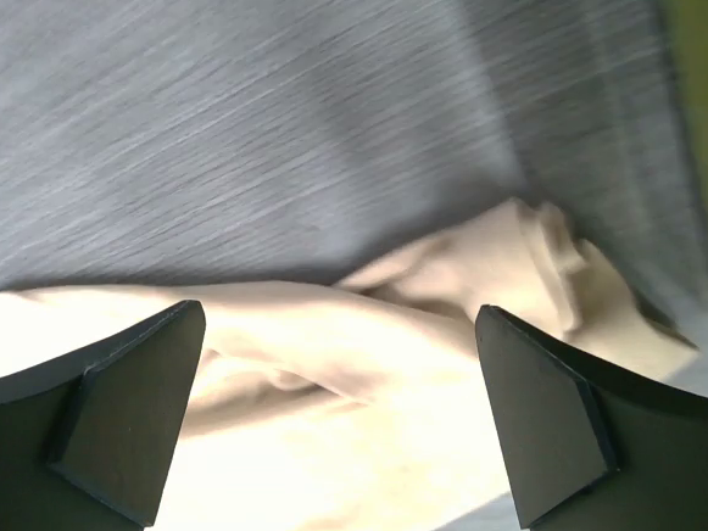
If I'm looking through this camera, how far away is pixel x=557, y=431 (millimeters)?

94 millimeters.

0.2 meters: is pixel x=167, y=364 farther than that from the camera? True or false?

False.

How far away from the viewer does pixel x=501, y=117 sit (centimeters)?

18.5 centimeters.

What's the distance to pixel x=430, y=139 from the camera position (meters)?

0.193 meters.

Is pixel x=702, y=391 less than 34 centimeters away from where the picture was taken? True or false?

True.

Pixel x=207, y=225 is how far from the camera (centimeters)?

22.7 centimeters.

